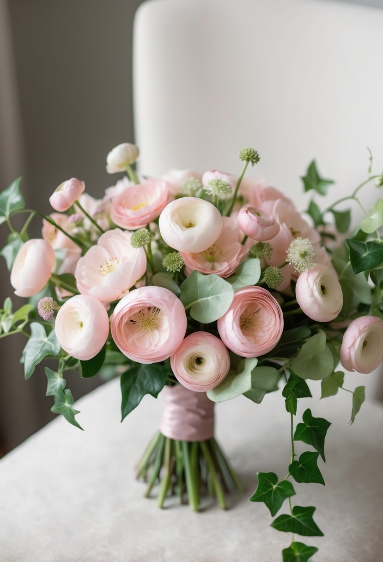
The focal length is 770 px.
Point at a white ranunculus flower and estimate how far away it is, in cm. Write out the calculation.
Location: (190, 224)
Edge pixels: (159, 224), (221, 225)
Apparent span = √((221 − 159)² + (225 − 224)²) = 62 px
Real span ≈ 4.7 cm
Depth = focal length × real span ÷ apparent span = 770 × 4.7 ÷ 62 = 58.4 cm
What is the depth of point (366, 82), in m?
0.847
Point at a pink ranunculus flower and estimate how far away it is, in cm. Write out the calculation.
Location: (148, 324)
Edge pixels: (129, 358), (169, 290)
Apparent span = √((169 − 129)² + (358 − 290)²) = 79 px
Real span ≈ 5.8 cm
Depth = focal length × real span ÷ apparent span = 770 × 5.8 ÷ 79 = 56.5 cm
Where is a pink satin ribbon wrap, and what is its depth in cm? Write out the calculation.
Location: (186, 415)
Edge pixels: (163, 389), (209, 438)
Apparent span = √((209 − 163)² + (438 − 389)²) = 67 px
Real span ≈ 6.1 cm
Depth = focal length × real span ÷ apparent span = 770 × 6.1 ÷ 67 = 70.1 cm
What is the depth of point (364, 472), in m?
0.773
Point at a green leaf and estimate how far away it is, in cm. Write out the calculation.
Location: (140, 385)
Edge pixels: (121, 421), (160, 364)
Apparent span = √((160 − 121)² + (421 − 364)²) = 69 px
Real span ≈ 5.4 cm
Depth = focal length × real span ÷ apparent span = 770 × 5.4 ÷ 69 = 60.3 cm
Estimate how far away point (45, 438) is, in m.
0.816
